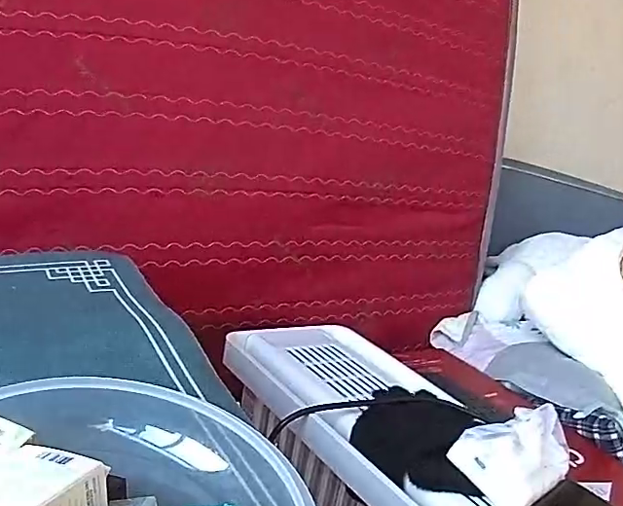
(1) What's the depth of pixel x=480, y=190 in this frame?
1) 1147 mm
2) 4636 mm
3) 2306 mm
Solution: 1
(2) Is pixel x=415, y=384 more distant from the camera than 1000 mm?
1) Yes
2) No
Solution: 2
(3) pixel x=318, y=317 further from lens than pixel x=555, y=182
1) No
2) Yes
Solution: 1
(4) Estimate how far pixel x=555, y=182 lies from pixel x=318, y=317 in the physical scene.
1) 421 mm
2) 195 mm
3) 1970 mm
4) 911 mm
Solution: 4
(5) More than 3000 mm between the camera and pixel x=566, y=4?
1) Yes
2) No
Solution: 2
